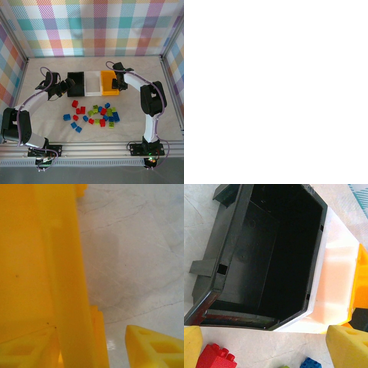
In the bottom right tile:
| the black bin at (x=230, y=241) depth estimate (inches) | 5 |
| the spot at pixel (x=239, y=295) depth (from camera) (inches) | 8 |
| the spot at pixel (x=302, y=339) depth (inches) | 12 |
| the spot at pixel (x=261, y=313) depth (from camera) (inches) | 9 |
| the spot at pixel (x=329, y=268) camera depth (inches) | 12 |
